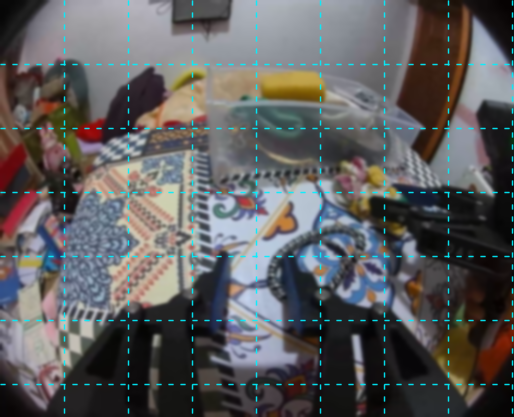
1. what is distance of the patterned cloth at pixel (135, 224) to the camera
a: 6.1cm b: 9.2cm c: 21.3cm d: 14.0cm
d
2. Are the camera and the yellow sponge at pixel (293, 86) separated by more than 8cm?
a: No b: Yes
b
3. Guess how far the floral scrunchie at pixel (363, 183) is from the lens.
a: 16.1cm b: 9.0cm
a
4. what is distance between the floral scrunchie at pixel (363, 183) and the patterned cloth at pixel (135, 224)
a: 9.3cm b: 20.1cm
b
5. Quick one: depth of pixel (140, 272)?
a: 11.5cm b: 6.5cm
a
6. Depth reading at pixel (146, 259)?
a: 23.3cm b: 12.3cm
b
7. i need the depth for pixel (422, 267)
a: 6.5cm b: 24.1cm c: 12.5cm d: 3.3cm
c
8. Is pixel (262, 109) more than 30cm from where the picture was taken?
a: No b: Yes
a
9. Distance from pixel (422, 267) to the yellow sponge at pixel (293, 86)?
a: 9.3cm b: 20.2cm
b
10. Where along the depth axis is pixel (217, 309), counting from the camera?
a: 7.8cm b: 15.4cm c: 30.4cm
a
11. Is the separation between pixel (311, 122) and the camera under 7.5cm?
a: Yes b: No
b
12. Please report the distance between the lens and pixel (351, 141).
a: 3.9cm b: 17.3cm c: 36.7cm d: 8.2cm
b
